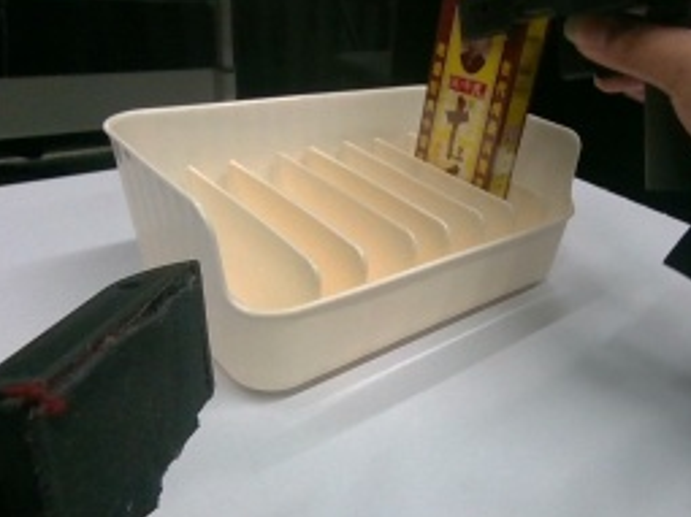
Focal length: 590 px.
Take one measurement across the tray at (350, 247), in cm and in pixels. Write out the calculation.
Physical size ≈ 22.6 cm
Opposite edges: (145, 255), (566, 217)
Apparent size = sqrt((566 - 145)^2 + (255 - 217)^2) = 423 px
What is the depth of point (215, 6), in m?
1.650
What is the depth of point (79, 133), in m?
1.951
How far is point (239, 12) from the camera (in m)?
2.154
